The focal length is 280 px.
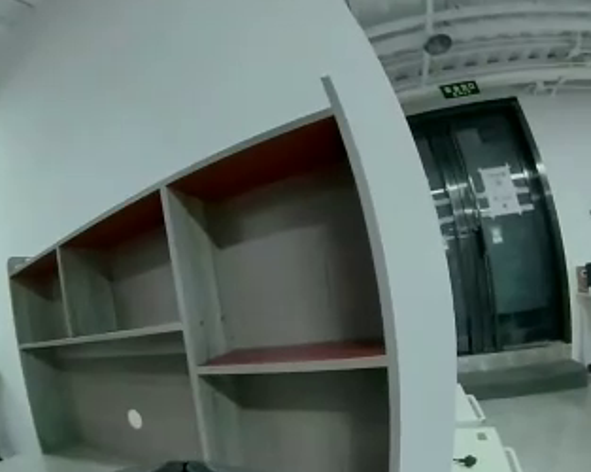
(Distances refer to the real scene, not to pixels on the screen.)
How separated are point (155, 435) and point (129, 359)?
0.625 ft

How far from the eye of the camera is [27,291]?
1.810ft

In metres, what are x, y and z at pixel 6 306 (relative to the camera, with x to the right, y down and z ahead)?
(-1.121, 0.210, 0.720)

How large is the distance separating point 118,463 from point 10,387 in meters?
0.820

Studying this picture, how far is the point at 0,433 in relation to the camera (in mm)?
664

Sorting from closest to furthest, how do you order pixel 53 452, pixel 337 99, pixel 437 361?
1. pixel 337 99
2. pixel 437 361
3. pixel 53 452

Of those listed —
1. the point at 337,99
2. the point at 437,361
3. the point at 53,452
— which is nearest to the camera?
the point at 337,99

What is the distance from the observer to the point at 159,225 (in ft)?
1.748

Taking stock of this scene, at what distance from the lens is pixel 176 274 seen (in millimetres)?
367

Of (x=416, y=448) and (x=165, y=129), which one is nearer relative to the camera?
(x=416, y=448)

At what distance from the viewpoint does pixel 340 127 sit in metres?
0.343

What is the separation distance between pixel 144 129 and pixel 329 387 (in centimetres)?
64.4

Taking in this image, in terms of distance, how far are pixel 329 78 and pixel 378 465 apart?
0.535m

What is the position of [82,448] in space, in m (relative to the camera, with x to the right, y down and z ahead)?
(-0.559, 0.575, 0.479)

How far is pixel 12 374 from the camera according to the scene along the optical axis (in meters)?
0.670

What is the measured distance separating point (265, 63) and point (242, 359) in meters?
0.518

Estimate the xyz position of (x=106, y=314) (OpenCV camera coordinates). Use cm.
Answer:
(-41.3, 16.0, 52.0)

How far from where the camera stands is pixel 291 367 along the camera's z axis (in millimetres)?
313

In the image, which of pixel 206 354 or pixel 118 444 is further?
pixel 118 444

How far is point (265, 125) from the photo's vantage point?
20.14 inches

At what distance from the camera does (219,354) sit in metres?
0.411

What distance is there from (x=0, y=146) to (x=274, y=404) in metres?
1.516

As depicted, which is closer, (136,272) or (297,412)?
(297,412)
